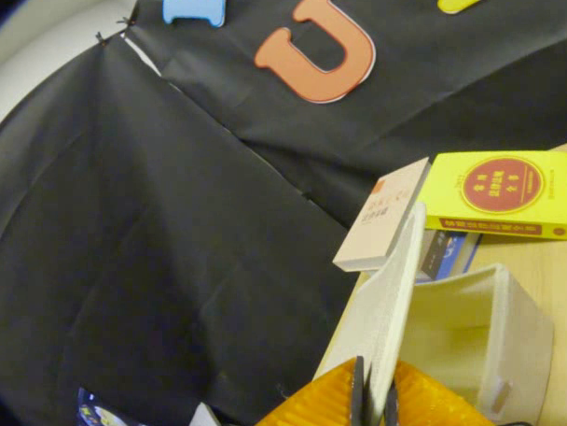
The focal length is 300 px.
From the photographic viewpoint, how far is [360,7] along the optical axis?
521 mm

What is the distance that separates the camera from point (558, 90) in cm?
37.4

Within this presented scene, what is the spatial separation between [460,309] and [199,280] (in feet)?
2.667

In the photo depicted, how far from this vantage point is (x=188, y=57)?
0.937 metres

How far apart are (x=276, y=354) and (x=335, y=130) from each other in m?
0.842

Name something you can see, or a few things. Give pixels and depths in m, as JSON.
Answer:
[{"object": "beige book", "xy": [382, 216], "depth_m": 0.559}, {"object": "cream storage box", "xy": [497, 339], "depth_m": 0.160}, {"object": "yellow book", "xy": [506, 193], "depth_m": 0.356}]

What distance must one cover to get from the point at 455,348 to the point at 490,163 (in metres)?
0.354

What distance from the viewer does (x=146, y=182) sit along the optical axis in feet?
3.088

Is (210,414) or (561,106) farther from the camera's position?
(210,414)

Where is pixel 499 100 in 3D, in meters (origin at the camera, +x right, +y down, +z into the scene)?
(0.445, -0.299, 0.489)

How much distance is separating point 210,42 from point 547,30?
95.9 cm

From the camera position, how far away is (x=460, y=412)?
0.070 m

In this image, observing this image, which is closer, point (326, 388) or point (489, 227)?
point (326, 388)

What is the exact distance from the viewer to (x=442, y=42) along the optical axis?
0.480 metres

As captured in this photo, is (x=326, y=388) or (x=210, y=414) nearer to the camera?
(x=326, y=388)

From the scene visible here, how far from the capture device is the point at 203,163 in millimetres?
997

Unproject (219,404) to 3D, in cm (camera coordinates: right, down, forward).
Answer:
(-30.0, 74.7, 84.6)

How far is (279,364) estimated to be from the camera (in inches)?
36.24
